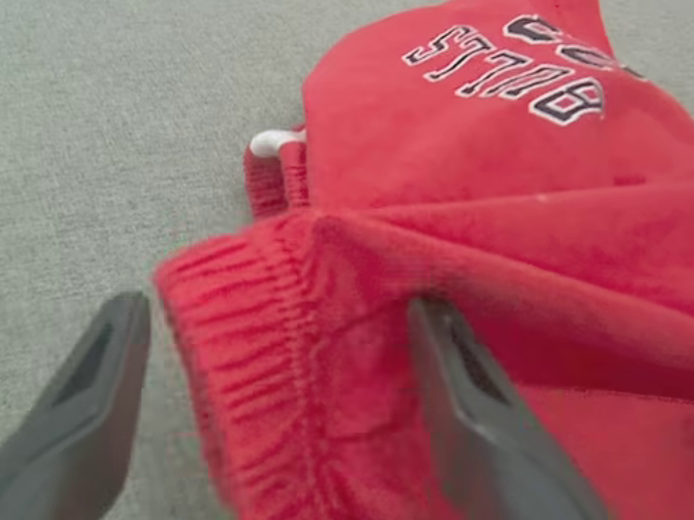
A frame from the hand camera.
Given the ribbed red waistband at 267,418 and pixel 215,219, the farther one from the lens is pixel 215,219.
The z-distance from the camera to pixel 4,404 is 0.13 metres.
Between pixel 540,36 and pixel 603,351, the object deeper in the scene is pixel 540,36.
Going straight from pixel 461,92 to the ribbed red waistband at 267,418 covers 0.11 metres.
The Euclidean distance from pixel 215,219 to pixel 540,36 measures 0.11 metres.
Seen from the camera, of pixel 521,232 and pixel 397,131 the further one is pixel 397,131.
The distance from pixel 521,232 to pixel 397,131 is 0.05 metres.
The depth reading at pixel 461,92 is 0.18 metres.
